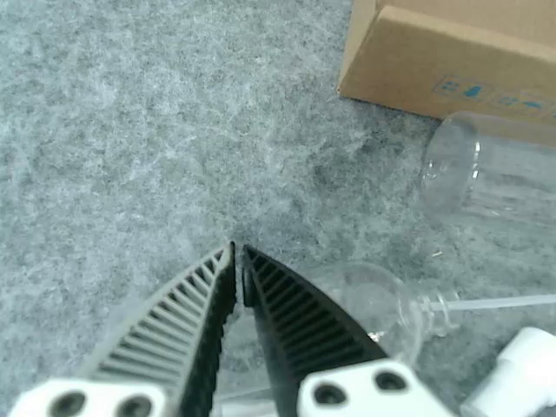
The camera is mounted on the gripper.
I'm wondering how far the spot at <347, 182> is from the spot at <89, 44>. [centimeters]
about 12.5 centimeters

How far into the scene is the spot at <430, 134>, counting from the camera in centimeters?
about 17.3 centimeters

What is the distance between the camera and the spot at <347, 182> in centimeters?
about 16.4 centimeters

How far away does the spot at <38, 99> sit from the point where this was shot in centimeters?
about 16.3 centimeters

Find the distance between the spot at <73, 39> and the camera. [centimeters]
about 16.8 centimeters

